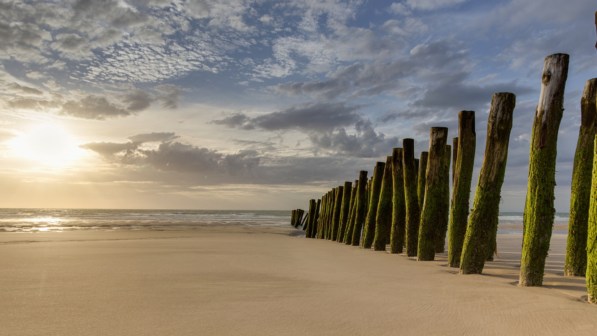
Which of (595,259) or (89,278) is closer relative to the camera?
(595,259)

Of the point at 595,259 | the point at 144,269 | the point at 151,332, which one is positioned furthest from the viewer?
the point at 144,269

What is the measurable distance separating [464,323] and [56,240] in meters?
12.0

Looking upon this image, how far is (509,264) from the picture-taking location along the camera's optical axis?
23.0 feet

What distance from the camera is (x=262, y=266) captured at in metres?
6.07

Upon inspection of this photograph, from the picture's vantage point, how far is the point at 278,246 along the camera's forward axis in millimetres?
9866

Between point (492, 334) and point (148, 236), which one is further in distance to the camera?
point (148, 236)

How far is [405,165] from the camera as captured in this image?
8154 mm

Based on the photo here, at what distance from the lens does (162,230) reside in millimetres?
19183

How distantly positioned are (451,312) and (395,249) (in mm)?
5440

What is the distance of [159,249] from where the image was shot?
868 centimetres

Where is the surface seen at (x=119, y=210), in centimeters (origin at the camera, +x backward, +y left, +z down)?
(-7723, 3546, 852)

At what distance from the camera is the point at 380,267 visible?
6.09 m

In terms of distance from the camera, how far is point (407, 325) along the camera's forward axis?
117 inches

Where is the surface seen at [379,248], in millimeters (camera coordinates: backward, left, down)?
(-9495, -1982, 1984)

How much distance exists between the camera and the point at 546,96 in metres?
4.39

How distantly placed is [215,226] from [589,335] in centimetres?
2280

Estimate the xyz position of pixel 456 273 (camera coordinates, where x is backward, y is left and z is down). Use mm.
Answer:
(-5445, -2213, 1484)

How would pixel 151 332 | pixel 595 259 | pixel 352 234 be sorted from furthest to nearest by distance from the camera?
pixel 352 234 > pixel 595 259 > pixel 151 332

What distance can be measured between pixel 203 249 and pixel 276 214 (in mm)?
61843

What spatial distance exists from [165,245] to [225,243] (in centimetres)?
156

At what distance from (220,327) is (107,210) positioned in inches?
3180
